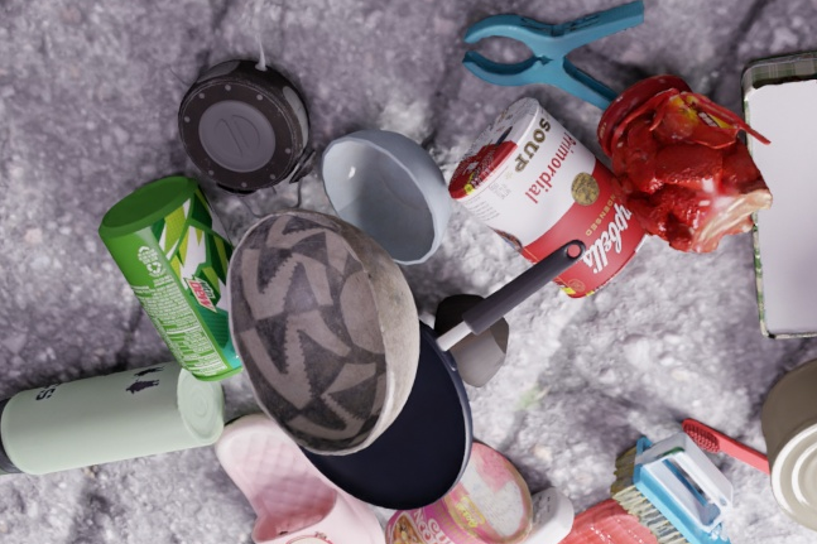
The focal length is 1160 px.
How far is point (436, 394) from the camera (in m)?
0.865
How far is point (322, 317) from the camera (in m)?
0.791
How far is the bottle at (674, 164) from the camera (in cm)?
74.6
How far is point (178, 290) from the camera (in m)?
0.850
